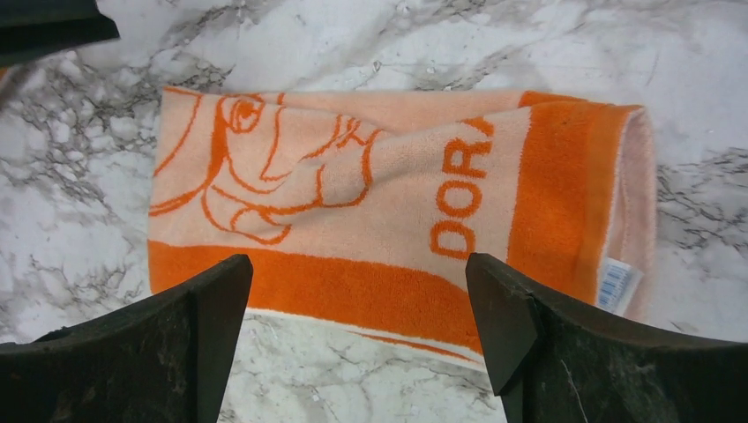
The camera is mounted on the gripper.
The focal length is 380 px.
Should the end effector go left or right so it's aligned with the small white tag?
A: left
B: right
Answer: B
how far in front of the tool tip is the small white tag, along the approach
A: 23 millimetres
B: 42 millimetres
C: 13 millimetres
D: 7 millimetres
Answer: A
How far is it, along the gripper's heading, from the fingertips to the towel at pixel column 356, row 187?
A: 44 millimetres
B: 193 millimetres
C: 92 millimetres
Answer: C
